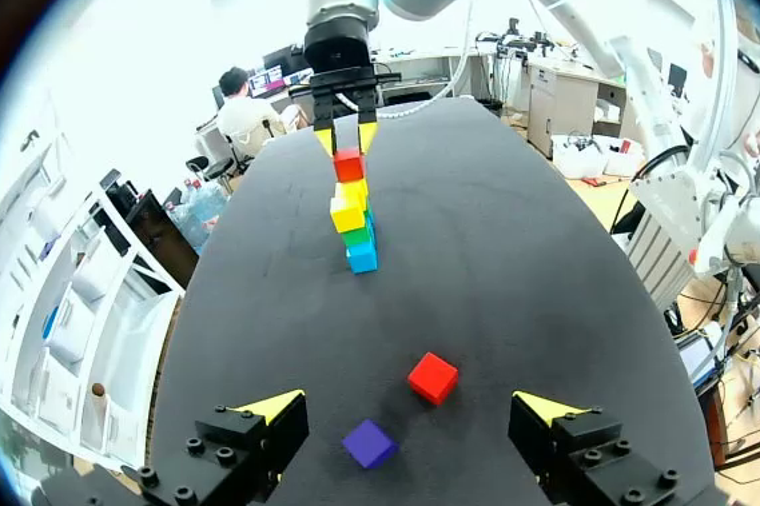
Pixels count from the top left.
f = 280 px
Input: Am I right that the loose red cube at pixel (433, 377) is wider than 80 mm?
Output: No.
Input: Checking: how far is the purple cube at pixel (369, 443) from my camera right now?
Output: Approximately 196 mm.
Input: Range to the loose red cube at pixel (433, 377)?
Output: 225 mm or so.
